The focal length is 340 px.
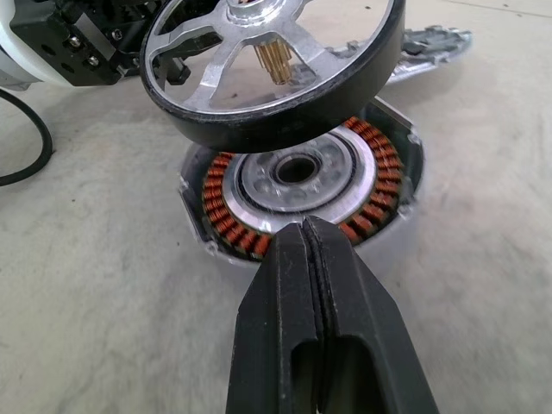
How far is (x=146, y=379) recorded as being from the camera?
120mm

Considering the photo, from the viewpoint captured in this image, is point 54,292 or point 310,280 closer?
point 310,280

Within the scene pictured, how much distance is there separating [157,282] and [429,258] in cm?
10.8

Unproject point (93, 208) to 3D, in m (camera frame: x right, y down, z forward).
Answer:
(-0.095, 0.001, 0.180)

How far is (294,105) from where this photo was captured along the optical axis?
8.3 centimetres

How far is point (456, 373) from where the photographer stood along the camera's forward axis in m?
0.10

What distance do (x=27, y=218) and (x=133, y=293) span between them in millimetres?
95

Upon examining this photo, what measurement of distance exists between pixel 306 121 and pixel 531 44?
0.18m

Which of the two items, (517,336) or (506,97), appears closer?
(517,336)

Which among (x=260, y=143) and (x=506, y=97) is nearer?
(x=260, y=143)

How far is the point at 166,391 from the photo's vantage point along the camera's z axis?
0.381 ft

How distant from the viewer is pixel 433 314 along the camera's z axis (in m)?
0.11

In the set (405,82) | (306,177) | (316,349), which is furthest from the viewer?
(405,82)

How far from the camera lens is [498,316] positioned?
10.7cm

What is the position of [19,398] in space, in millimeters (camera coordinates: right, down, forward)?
(-95, 72, 127)

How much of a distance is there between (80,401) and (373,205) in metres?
0.12

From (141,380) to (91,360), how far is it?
0.082ft

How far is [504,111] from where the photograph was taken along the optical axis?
158 millimetres

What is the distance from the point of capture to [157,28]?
0.404 feet

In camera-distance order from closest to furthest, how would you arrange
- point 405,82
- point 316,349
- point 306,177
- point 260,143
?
point 316,349
point 260,143
point 306,177
point 405,82

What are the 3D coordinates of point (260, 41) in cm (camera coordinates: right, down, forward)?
(-0.4, -5.3, 10.8)

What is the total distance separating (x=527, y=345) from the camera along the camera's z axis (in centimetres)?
10.1
